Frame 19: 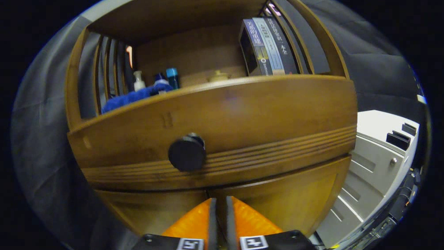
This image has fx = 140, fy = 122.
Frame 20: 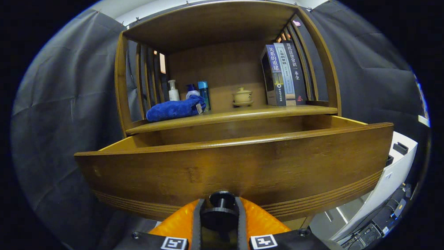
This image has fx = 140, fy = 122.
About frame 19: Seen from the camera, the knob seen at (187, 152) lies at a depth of 144 millimeters.
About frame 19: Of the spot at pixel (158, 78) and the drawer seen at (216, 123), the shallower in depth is the drawer seen at (216, 123).
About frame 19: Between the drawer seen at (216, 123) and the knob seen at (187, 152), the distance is 52 millimeters.
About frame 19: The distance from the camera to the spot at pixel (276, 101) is 165 millimeters.
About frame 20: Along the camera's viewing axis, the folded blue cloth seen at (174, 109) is 446 millimeters out.
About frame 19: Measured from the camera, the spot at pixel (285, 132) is 174 millimeters away.
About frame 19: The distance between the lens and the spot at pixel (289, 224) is 221 millimeters.
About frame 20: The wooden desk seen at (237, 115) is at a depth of 315 millimeters.
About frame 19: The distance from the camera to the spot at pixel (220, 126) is 172 millimeters.
